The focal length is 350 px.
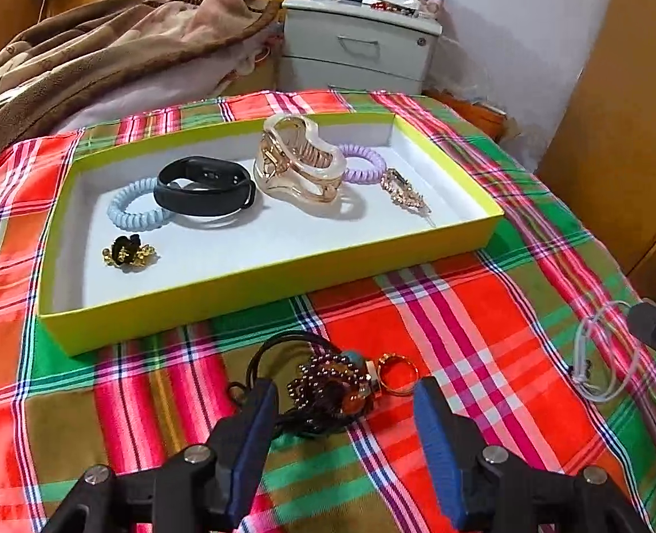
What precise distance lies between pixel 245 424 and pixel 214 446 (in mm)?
12

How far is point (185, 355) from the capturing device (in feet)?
0.507

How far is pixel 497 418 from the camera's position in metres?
0.154

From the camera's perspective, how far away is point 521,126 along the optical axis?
1.204 meters

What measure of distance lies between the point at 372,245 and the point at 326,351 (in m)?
0.059

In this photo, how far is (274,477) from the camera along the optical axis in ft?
0.410

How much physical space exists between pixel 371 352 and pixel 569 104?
4.796ft

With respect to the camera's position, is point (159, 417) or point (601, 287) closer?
point (159, 417)

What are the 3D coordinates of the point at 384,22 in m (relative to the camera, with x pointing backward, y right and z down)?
(-0.718, 0.130, -0.613)

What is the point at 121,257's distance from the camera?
0.576 ft

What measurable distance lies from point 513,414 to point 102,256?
0.257 meters

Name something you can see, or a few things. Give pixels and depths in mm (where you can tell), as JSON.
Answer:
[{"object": "grey nightstand", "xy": [361, 45], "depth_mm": 772}, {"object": "gold ring", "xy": [407, 386]}, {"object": "brown blanket", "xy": [63, 68]}, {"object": "black band", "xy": [204, 185]}, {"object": "thin grey hair tie", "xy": [601, 354]}, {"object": "yellow tray", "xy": [258, 297], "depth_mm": 173}]

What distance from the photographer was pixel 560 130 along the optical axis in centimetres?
112.2

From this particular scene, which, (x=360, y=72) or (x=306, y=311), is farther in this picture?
(x=360, y=72)

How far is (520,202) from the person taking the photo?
29.4 cm

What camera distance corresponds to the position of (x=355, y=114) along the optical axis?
29.0 cm

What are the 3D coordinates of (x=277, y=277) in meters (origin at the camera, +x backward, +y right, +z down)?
(-0.168, -0.024, 0.005)

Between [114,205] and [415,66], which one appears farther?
[415,66]
